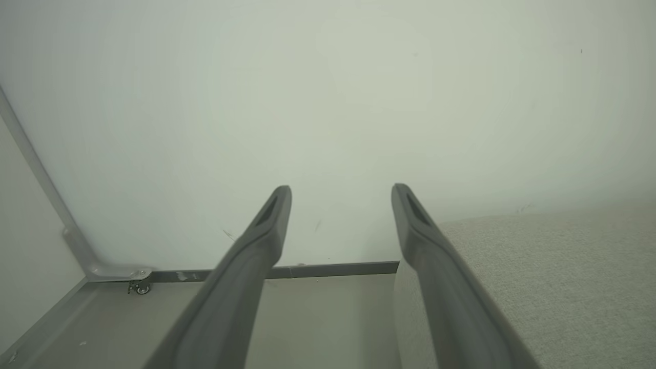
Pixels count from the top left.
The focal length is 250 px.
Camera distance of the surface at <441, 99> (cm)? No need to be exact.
53 cm
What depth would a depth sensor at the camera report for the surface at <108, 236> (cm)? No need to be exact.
77 cm
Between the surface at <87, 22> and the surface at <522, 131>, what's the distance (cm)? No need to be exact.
97 cm
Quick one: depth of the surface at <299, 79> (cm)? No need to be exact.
53 cm
